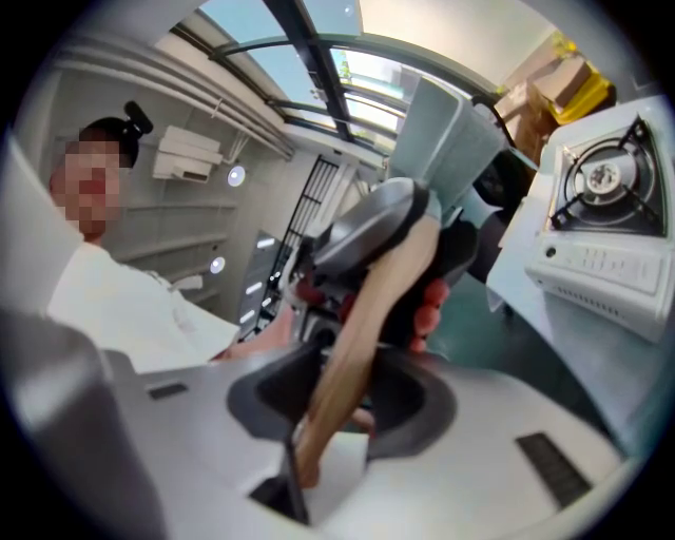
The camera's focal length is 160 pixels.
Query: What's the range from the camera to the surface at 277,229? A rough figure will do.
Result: About 559cm.
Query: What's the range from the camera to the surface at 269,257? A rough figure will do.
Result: About 666cm.
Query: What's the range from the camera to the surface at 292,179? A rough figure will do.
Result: About 504cm.
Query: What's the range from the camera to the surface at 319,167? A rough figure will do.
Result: About 477cm.
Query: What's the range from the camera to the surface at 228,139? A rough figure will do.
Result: About 322cm.
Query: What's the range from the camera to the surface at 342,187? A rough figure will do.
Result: About 471cm.
